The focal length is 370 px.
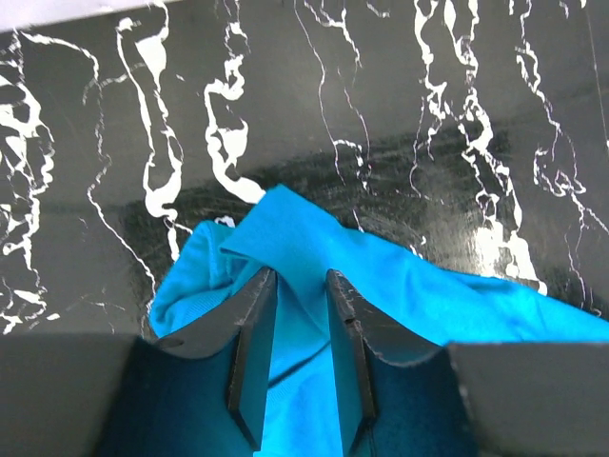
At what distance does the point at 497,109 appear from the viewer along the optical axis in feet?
0.69

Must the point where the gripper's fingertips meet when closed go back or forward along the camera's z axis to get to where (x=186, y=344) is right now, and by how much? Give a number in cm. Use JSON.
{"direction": "back", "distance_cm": 7.5}

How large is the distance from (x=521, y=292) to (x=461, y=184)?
0.07 metres

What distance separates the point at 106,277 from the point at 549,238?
25.4 centimetres

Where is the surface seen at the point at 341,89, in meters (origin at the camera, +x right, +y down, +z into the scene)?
(0.019, -0.079, 0.203)

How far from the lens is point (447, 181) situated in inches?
8.33

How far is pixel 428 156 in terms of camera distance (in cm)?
21.0

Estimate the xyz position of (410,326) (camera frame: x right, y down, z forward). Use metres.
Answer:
(0.052, 0.047, 0.184)

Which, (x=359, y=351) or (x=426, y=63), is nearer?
(x=359, y=351)

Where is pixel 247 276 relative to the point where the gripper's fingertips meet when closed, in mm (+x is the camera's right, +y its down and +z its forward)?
(-26, 2, 31)

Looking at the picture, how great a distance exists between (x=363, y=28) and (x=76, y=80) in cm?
15.5

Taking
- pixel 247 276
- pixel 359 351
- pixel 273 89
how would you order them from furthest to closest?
pixel 273 89 → pixel 247 276 → pixel 359 351

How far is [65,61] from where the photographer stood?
19.0 centimetres

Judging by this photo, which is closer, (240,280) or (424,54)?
(240,280)

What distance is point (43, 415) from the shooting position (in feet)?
0.10

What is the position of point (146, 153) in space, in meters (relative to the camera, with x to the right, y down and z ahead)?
(-0.085, -0.042, 0.196)

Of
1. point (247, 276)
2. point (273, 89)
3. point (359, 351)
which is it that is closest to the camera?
point (359, 351)

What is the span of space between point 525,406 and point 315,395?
0.19m

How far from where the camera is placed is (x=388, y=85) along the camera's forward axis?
206 mm

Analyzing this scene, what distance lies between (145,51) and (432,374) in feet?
0.70

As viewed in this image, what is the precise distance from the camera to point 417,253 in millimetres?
212

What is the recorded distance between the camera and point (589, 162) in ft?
0.72

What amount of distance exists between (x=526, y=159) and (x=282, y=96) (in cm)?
14.6

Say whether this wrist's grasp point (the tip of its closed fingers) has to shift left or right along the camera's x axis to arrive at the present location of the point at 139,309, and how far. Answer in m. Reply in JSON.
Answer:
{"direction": "left", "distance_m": 0.089}

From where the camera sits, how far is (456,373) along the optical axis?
0.03 meters

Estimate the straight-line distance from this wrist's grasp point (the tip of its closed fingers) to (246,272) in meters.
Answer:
0.04
